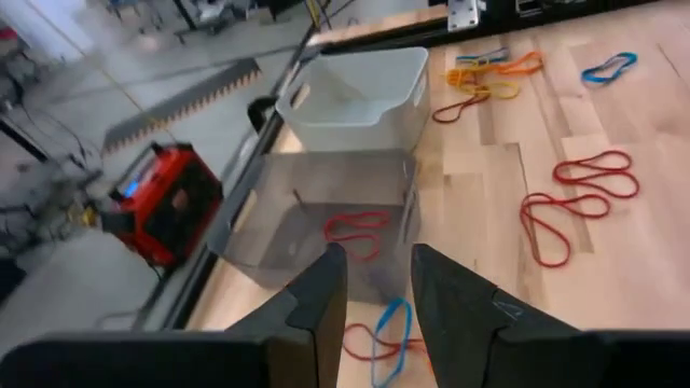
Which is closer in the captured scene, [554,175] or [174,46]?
[554,175]

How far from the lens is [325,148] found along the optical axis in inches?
19.82

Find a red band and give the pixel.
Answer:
(329, 226)

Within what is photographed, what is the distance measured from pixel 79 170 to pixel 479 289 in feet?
11.663

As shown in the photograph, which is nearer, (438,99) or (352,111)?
(438,99)

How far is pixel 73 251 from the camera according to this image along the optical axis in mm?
2092

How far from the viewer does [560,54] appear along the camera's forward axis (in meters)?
0.503

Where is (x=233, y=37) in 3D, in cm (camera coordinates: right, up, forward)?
(-129.1, 180.4, 391.0)

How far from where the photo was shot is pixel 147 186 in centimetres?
152.8

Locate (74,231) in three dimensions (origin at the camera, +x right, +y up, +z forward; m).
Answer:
(-1.768, -0.220, 2.236)

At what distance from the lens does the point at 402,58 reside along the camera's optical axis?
0.486 m

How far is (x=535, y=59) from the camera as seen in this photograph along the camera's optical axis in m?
0.510

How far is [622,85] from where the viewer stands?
424mm

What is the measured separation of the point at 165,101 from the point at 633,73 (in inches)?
140.64

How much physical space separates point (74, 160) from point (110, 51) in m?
3.113

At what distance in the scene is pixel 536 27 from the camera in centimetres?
56.7

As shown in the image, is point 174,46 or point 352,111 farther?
point 174,46

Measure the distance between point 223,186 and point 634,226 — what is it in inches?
78.99
